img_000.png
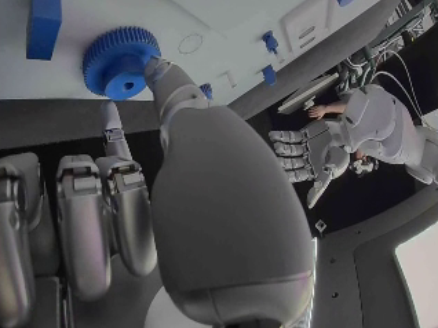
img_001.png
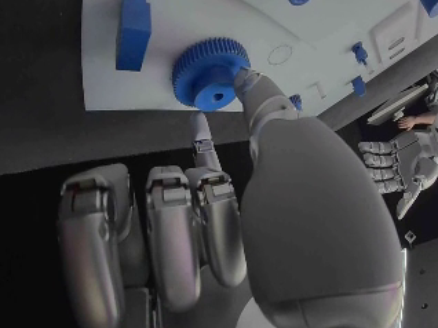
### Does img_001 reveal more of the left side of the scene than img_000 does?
yes

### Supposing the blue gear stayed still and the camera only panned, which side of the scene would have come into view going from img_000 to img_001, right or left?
left

